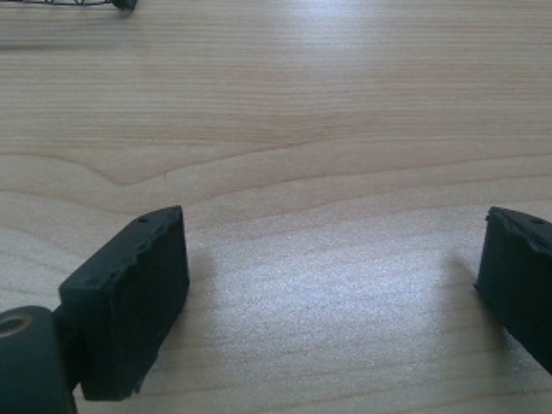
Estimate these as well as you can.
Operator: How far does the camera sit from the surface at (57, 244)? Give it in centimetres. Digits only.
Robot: 10.4
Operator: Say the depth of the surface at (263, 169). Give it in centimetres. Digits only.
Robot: 11.2
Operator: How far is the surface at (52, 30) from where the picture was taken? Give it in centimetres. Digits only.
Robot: 14.9
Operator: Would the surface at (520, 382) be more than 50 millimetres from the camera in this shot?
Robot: yes
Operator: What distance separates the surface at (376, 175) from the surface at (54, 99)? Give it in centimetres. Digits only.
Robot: 11.0
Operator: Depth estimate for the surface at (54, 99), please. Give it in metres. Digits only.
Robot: 0.131
